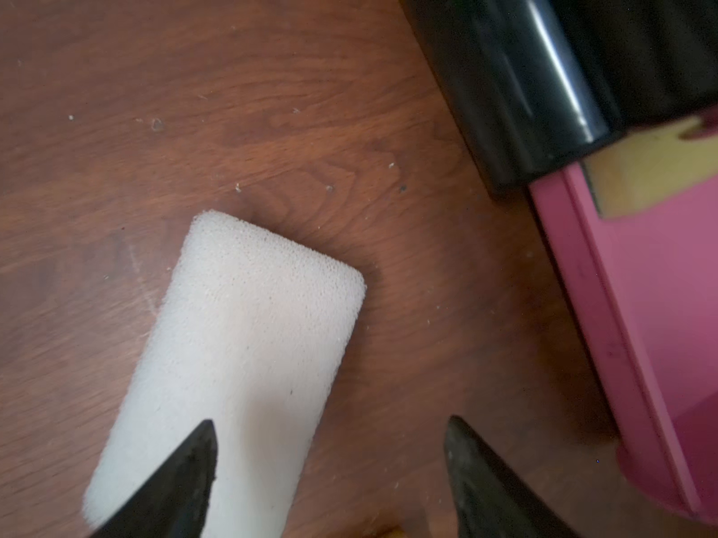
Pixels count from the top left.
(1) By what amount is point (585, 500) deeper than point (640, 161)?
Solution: ~3.6 centimetres
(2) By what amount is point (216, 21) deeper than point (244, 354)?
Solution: ~2.4 centimetres
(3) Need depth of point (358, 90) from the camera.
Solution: ~14.4 centimetres
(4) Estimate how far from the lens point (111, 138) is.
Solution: ~12.3 centimetres
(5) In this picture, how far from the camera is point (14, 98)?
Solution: ~11.6 centimetres
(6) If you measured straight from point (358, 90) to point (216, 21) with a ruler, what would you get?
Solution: ~7.1 centimetres
